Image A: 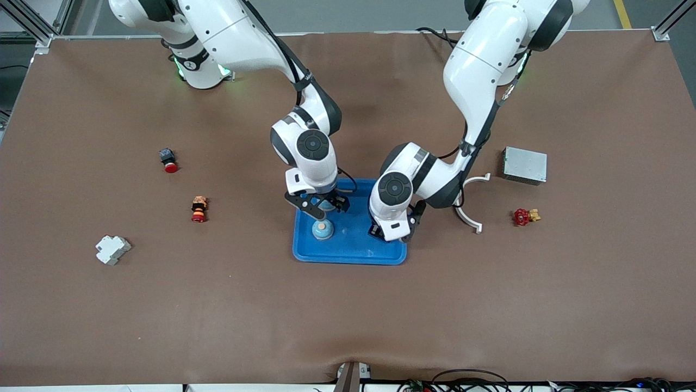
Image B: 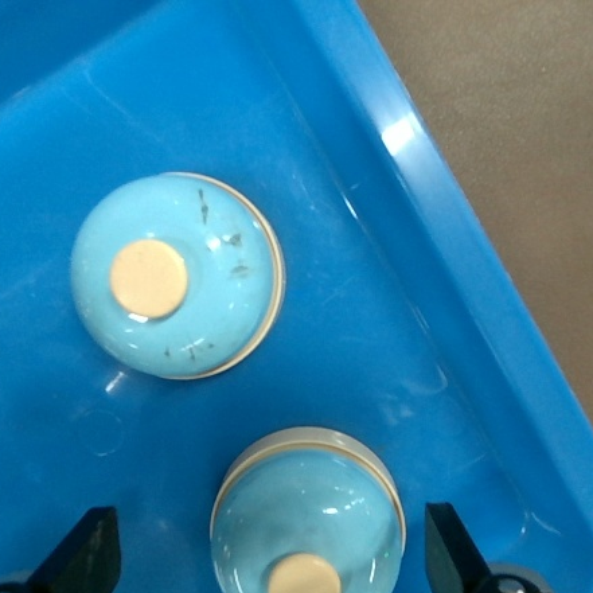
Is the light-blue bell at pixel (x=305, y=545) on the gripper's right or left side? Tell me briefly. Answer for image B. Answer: Pretty sure it's right.
